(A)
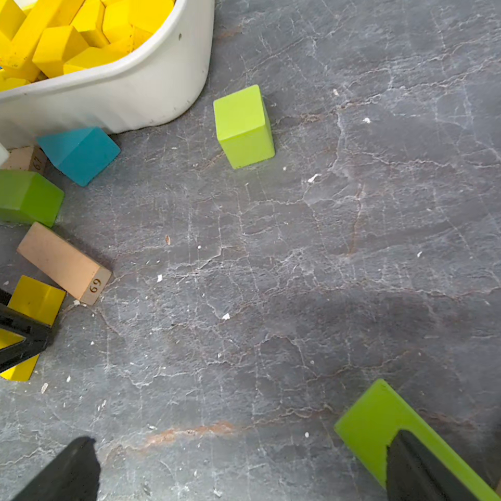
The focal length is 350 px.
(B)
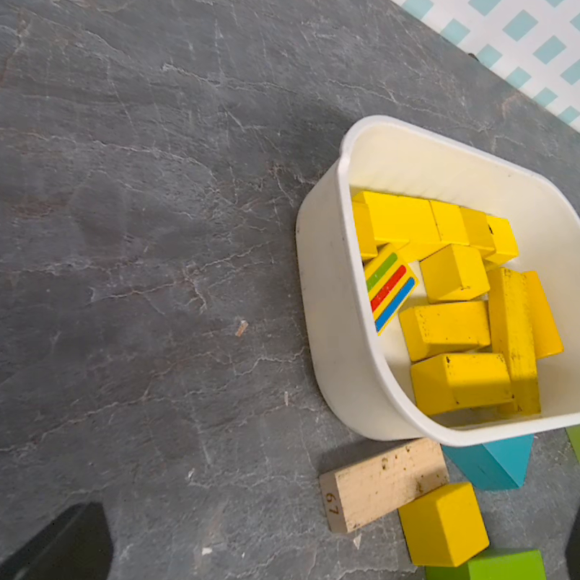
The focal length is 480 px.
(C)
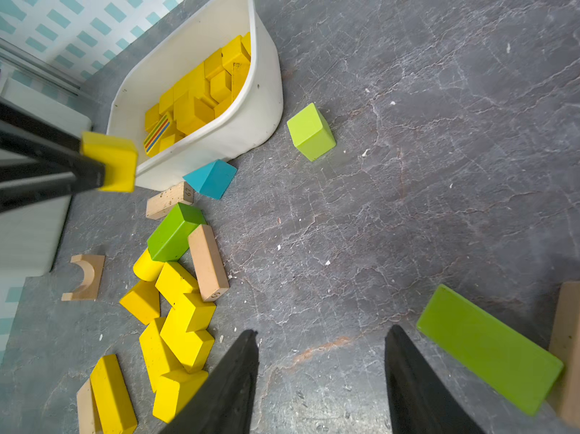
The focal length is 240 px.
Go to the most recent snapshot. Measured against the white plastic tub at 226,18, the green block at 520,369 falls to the right in the image.
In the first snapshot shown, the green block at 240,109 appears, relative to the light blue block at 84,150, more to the right.
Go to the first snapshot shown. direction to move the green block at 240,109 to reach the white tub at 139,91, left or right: left
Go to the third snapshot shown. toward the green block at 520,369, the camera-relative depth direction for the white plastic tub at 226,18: closer
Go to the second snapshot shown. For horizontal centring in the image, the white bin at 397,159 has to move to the left.
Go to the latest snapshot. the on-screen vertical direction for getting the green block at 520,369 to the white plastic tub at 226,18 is up
